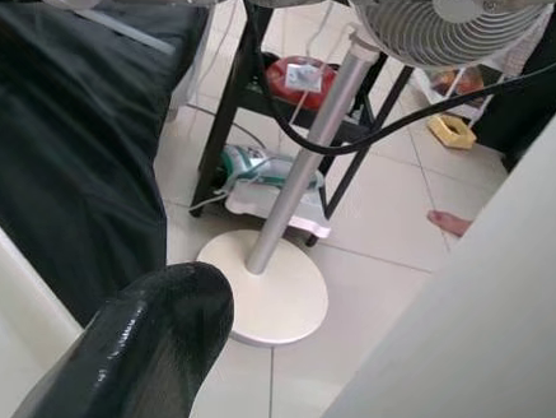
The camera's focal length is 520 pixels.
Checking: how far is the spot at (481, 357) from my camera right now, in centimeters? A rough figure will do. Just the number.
9
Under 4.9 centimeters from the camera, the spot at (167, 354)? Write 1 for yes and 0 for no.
0
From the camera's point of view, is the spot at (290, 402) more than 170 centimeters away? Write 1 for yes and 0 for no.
0
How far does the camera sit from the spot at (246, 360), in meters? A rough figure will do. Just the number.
0.93
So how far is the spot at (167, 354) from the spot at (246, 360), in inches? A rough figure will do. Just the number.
35
